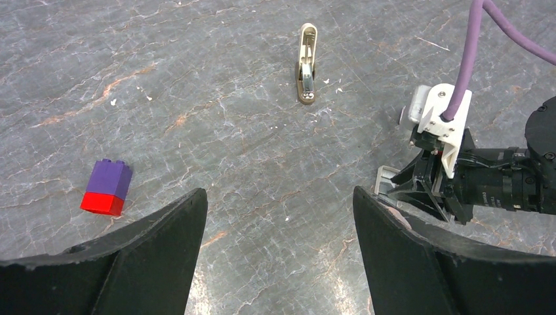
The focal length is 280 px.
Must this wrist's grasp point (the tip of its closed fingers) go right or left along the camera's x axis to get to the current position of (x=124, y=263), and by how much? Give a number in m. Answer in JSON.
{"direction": "left", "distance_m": 0.038}

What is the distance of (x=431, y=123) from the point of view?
0.219m

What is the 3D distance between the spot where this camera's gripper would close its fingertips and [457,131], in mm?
164

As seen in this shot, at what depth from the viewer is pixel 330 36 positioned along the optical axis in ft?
1.594

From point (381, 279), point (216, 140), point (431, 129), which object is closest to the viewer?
point (381, 279)

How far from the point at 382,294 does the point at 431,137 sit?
0.534ft

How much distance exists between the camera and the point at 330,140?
0.416 metres

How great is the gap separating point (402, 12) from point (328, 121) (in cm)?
29.1

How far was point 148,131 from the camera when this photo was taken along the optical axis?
38.3cm

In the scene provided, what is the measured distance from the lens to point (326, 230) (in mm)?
369

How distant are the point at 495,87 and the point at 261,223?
0.475m

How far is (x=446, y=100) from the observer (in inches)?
9.07

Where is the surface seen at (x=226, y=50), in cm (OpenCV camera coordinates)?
(-8.8, -17.1, 44.6)

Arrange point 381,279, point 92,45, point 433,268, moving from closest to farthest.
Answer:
point 433,268 < point 381,279 < point 92,45

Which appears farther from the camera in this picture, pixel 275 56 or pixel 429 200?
pixel 275 56

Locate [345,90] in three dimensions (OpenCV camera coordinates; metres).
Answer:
(0.101, -0.108, 0.451)

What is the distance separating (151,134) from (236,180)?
0.132 m

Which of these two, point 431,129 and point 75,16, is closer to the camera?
point 431,129

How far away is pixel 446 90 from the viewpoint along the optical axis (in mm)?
239

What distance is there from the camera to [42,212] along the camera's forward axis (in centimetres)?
33.1

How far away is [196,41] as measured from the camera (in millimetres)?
445

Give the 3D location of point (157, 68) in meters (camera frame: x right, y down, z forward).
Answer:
(-0.185, -0.133, 0.418)

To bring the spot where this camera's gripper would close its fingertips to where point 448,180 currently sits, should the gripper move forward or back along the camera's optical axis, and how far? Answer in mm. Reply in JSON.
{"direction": "forward", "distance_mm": 111}

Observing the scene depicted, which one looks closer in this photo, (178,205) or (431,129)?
(178,205)

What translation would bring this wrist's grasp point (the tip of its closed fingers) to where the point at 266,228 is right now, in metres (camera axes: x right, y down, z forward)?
(-0.018, 0.070, 0.210)

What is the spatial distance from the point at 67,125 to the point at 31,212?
0.115 m

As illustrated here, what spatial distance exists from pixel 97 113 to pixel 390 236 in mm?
415
